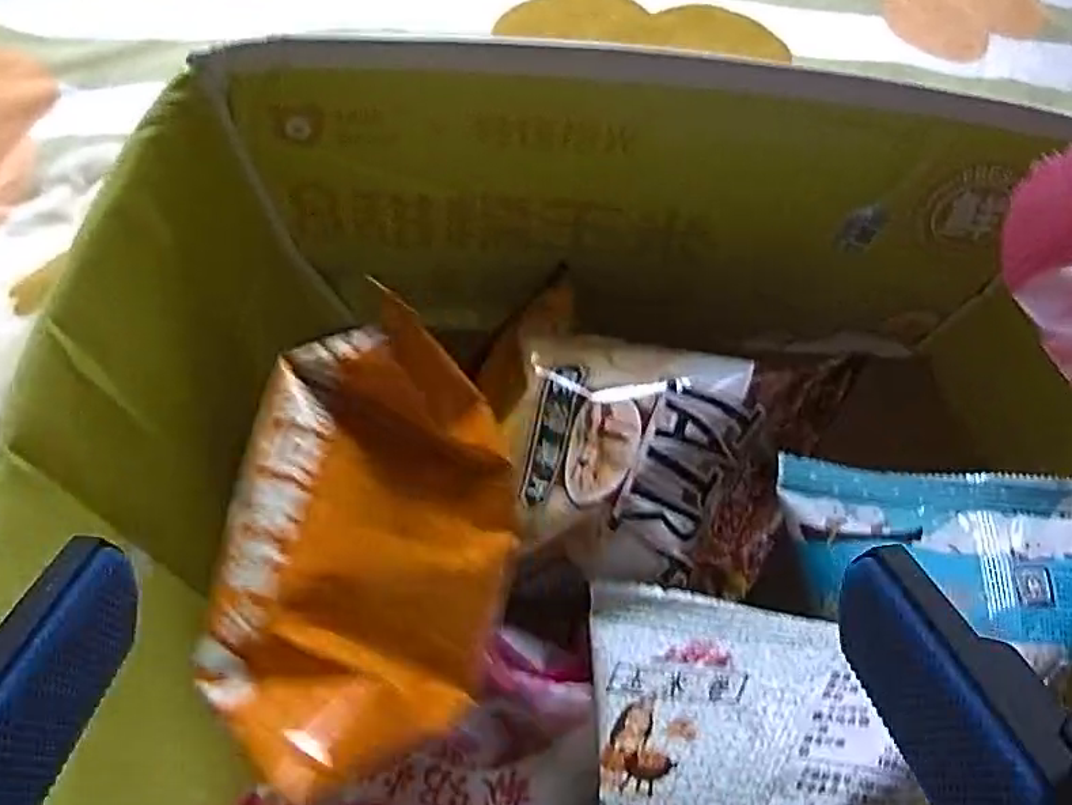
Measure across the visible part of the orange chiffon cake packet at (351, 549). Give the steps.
Real size ≈ 5.8 cm
Endpoints: (228, 521), (505, 585)
Size in the image = √((505 − 228)² + (585 − 521)²) = 284 px
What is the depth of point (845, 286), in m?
0.274
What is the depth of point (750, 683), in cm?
16.3
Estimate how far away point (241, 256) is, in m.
0.255
